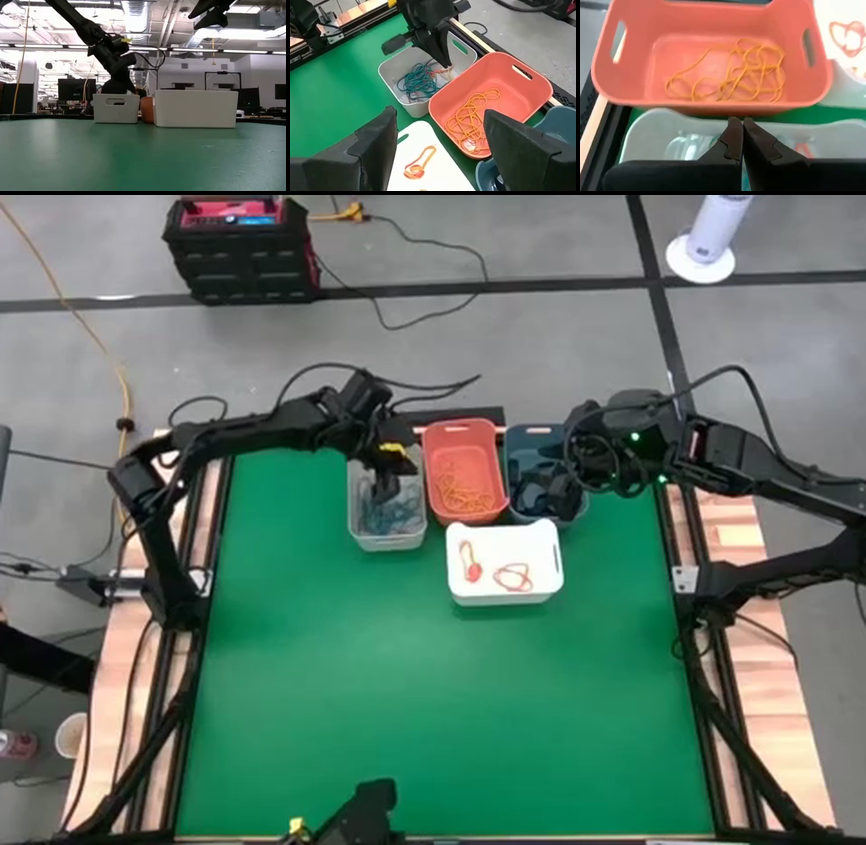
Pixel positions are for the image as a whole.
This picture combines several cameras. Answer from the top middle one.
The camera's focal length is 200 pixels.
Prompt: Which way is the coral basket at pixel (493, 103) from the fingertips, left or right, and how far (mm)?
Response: 143 millimetres right

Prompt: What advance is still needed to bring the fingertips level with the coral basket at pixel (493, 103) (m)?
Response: ~0.293 metres

